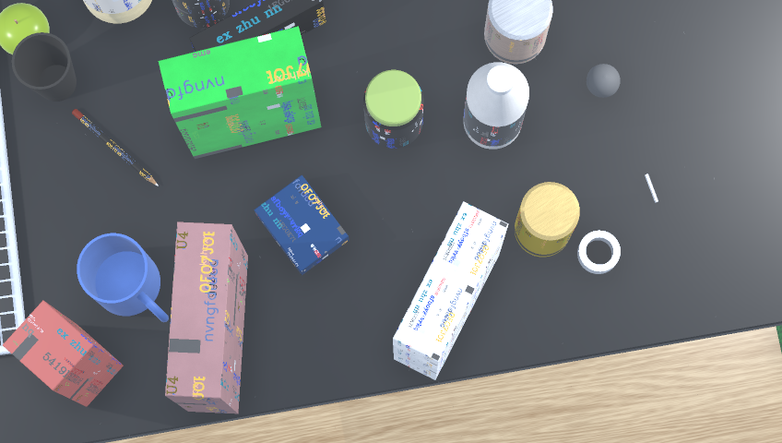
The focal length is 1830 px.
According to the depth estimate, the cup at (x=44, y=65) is 217 centimetres from the camera.
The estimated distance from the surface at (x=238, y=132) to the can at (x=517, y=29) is 34 centimetres.
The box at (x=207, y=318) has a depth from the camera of 192 centimetres.
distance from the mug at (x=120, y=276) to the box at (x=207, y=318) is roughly 25 centimetres
